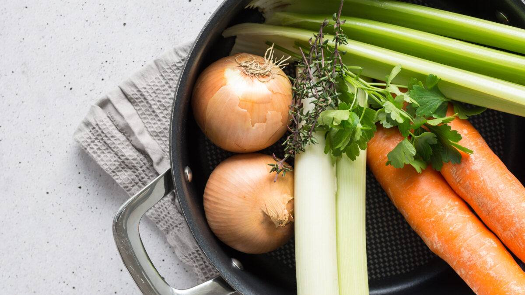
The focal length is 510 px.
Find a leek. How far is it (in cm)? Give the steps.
Location: (315, 219)
Opposite edges: (306, 99), (317, 294)
Apparent size = √((317 − 306)² + (294 − 99)²) = 195 px
Real size ≈ 15.2 cm
Distance from the camera = focal length × real size / apparent size = 510 × 15.2 / 195 = 39.8 cm
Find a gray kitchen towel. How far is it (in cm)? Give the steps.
Location: (142, 146)
Opposite edges: (128, 78), (201, 280)
Apparent size = √((201 − 128)² + (280 − 78)²) = 215 px
Real size ≈ 19.3 cm
Distance from the camera = focal length × real size / apparent size = 510 × 19.3 / 215 = 45.8 cm
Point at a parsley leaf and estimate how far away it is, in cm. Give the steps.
Location: (429, 98)
Opposite edges: (420, 83), (438, 117)
Apparent size = √((438 − 420)² + (117 − 83)²) = 38 px
Real size ≈ 2.9 cm
Distance from the camera = focal length × real size / apparent size = 510 × 2.9 / 38 = 38.9 cm
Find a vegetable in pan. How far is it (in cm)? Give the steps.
Location: (243, 102)
Opposite edges: (210, 140), (278, 60)
Apparent size = √((278 − 210)² + (140 − 60)²) = 105 px
Real size ≈ 7.9 cm
Distance from the camera = focal length × real size / apparent size = 510 × 7.9 / 105 = 38.4 cm
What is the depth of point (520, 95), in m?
0.370
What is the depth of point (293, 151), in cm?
38.8
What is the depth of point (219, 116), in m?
0.386
